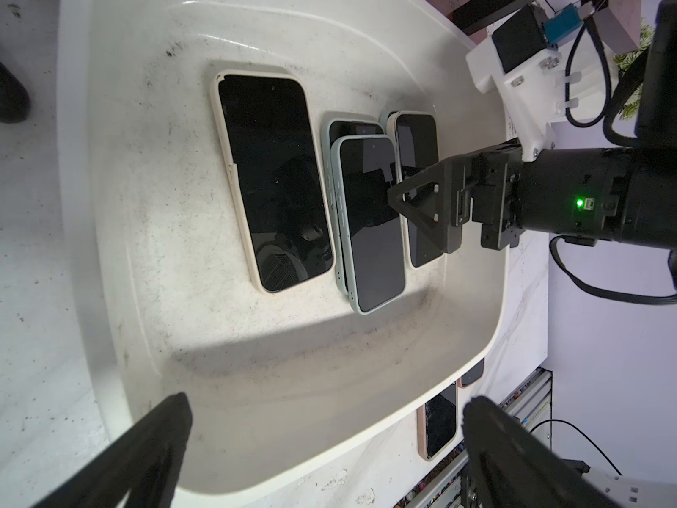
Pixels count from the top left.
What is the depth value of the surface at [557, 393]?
0.699 m
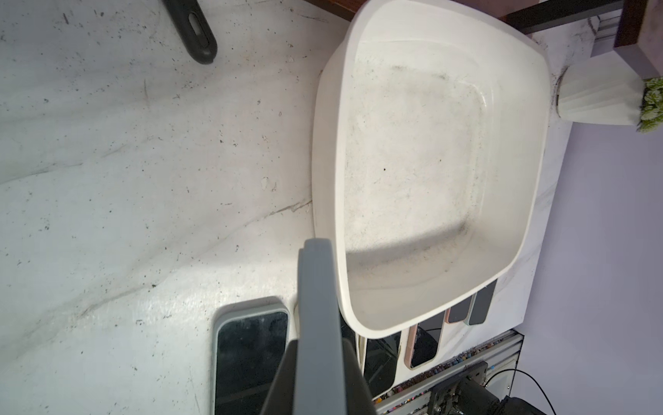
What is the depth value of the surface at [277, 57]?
0.224 m
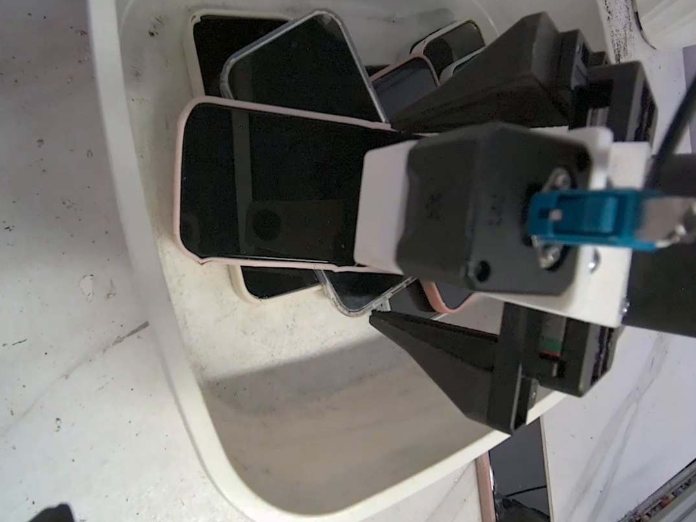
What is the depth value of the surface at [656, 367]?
0.560 m
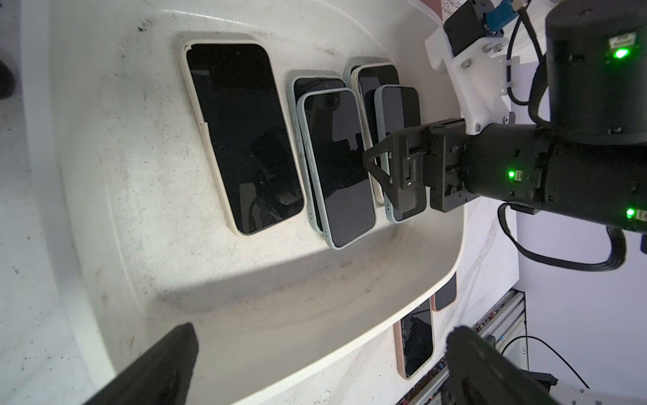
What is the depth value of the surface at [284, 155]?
0.245 m
